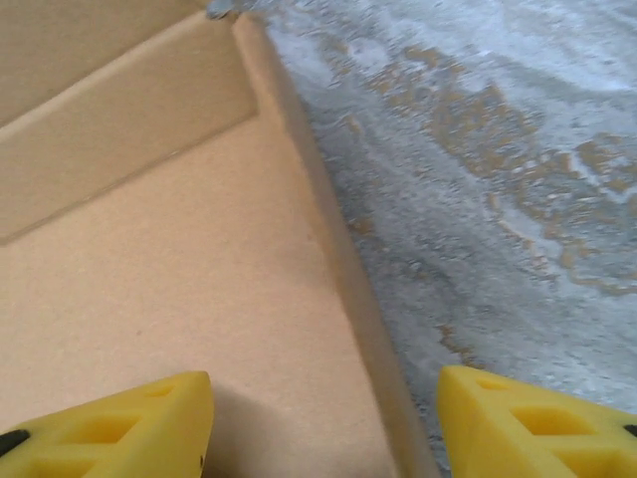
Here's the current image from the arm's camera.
Camera-to-spot at 551,15 range?
about 0.130 m
Guess how far the spot at 457,229 is from the lens.
about 0.134 m
How far does the spot at 480,224 lie from the point of view of this shot?
about 0.132 m
So how far away from us is the spot at 448,349 in this picture?
about 0.133 m
